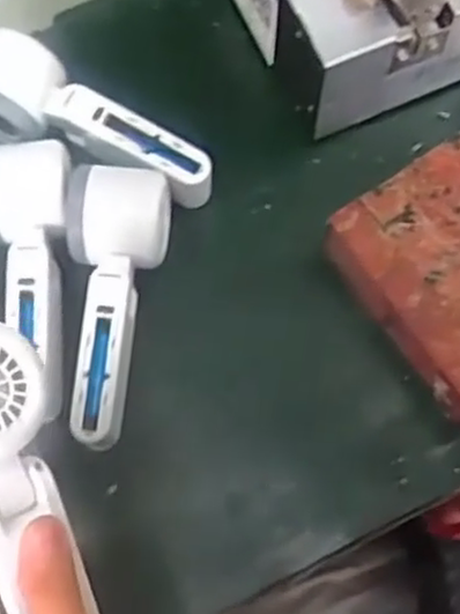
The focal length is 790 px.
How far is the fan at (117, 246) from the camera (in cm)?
46.5
